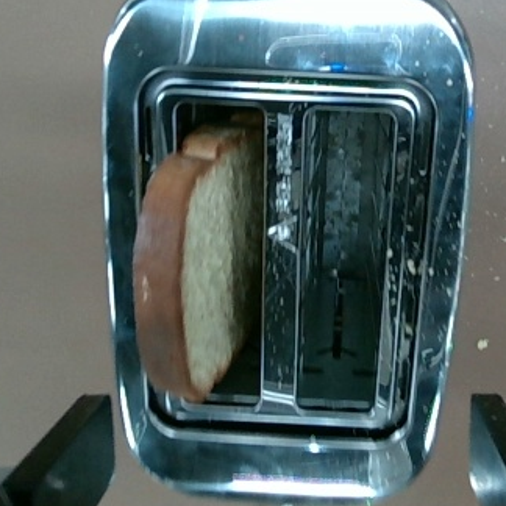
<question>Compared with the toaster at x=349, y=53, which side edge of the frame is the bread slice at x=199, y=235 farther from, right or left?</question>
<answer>Right</answer>
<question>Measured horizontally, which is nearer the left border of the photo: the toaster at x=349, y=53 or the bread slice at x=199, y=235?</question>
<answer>The bread slice</answer>
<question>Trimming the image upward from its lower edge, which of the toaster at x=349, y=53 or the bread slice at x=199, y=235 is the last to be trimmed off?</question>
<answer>The toaster</answer>
